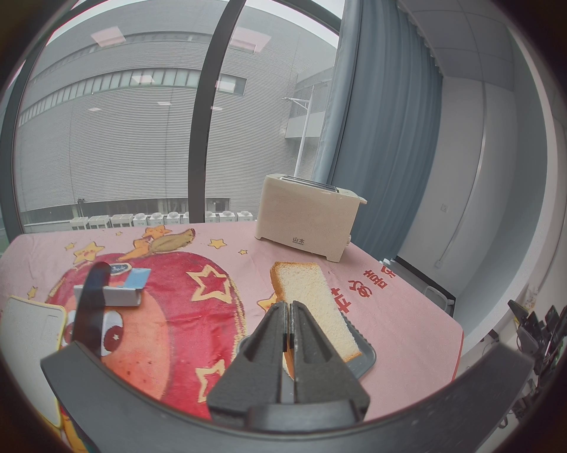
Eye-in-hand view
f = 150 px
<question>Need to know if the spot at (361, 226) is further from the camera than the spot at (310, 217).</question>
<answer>Yes.</answer>
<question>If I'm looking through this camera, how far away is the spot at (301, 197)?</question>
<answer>Around 33.8 cm.</answer>
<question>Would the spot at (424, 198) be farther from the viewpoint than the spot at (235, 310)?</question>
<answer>Yes.</answer>
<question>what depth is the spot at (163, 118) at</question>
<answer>About 44.1 cm.</answer>
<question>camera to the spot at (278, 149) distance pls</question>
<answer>The spot at (278, 149) sits about 72.1 cm away.</answer>
